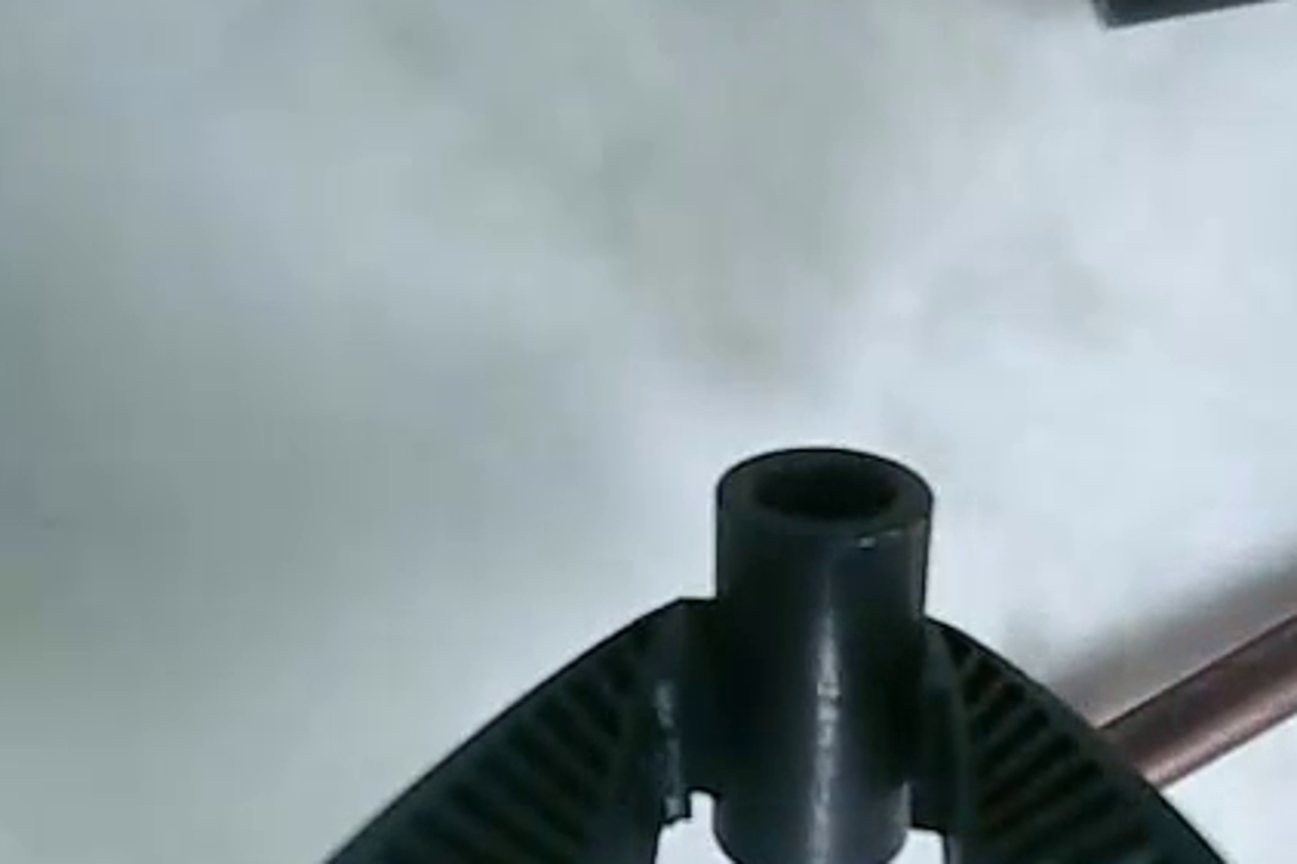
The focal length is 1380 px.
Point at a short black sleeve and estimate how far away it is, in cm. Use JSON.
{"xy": [822, 536], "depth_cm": 11.6}
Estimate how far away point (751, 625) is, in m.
0.122
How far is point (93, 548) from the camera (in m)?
0.163
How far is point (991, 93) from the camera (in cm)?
14.1
